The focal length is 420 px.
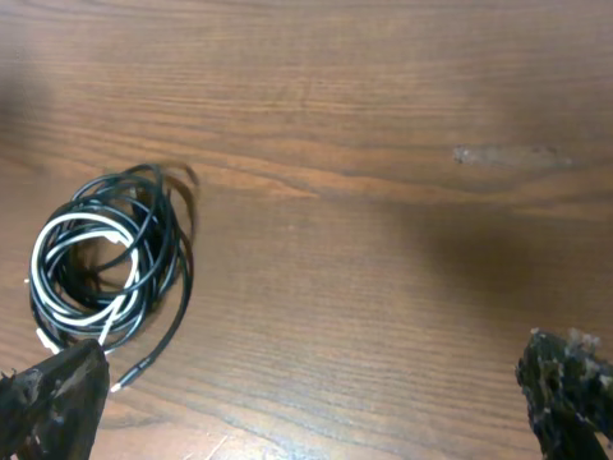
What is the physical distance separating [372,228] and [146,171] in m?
0.209

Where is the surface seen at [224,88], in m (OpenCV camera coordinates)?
(-0.077, -0.131, 0.384)

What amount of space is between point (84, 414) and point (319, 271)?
0.738 feet

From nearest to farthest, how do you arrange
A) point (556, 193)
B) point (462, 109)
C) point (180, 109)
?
point (556, 193) → point (462, 109) → point (180, 109)

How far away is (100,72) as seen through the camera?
0.426 metres

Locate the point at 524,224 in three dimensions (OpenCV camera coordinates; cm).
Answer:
(15.2, -0.4, 28.7)

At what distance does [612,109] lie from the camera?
302 millimetres

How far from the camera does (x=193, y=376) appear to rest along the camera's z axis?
0.299m

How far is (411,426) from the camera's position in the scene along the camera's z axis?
259 millimetres

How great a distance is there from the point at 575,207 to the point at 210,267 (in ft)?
0.880

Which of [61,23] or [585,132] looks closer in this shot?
[585,132]

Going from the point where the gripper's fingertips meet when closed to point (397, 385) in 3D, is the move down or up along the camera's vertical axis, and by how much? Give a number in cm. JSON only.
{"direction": "down", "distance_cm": 6.6}

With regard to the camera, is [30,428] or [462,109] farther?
[462,109]

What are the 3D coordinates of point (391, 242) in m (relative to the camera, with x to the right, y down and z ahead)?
(0.062, 0.009, 0.303)

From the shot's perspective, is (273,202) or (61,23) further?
(61,23)

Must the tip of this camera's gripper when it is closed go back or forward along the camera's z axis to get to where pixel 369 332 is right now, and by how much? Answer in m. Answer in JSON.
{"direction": "forward", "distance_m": 0.189}

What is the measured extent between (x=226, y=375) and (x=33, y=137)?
317 mm

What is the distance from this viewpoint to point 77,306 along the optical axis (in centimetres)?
33.8

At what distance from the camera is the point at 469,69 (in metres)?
0.338

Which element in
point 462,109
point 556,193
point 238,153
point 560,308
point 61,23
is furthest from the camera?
point 61,23

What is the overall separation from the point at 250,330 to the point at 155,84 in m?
0.261

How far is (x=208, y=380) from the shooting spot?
0.296 meters

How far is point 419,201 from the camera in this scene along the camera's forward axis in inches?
12.17

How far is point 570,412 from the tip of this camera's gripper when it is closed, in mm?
52

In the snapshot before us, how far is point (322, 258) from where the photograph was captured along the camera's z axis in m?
0.309

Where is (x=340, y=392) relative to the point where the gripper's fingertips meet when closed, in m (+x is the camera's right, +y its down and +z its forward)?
(0.023, 0.074, 0.180)

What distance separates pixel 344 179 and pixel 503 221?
0.394ft
